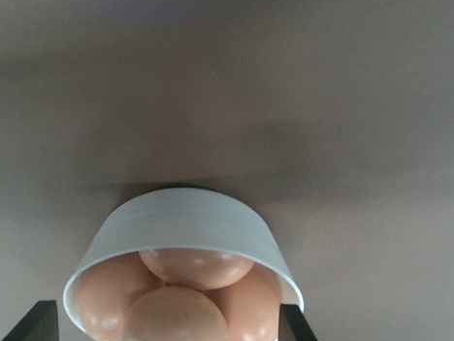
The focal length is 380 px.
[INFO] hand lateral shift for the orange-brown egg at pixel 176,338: 0.002 m right
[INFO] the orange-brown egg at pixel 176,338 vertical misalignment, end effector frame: 0.007 m down
